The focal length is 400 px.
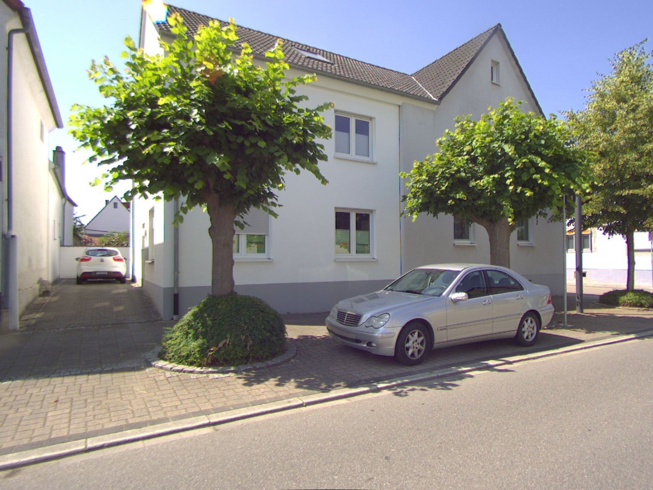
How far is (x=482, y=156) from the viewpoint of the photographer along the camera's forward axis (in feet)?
30.9

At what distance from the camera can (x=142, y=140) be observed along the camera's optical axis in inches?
226

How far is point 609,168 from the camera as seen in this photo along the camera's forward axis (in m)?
12.4

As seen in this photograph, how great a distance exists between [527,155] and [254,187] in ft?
19.8

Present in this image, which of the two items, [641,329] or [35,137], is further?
[35,137]

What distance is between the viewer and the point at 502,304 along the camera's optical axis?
6804mm

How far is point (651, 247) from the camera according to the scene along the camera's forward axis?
24.0 m

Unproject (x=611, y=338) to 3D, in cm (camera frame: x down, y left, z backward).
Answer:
(174, -551, -771)

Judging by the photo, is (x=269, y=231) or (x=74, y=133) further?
(x=269, y=231)

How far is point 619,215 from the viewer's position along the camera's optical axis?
43.2 feet

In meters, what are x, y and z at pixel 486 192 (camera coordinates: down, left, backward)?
(-1.18, -3.76, -9.40)

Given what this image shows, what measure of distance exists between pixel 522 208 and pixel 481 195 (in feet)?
4.32

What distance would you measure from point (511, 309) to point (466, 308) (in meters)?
1.02

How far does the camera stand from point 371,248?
1210 cm

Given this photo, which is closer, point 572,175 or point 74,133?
point 74,133

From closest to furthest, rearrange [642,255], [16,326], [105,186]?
[105,186]
[16,326]
[642,255]

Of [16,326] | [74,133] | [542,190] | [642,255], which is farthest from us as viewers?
[642,255]

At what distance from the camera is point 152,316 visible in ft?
29.6

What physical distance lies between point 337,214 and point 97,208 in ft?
132

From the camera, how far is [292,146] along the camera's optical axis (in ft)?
20.8

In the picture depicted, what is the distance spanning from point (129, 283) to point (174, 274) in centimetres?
595

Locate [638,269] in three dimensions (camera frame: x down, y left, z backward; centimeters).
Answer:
(145, -1925, -2458)

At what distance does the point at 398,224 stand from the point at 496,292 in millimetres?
5844
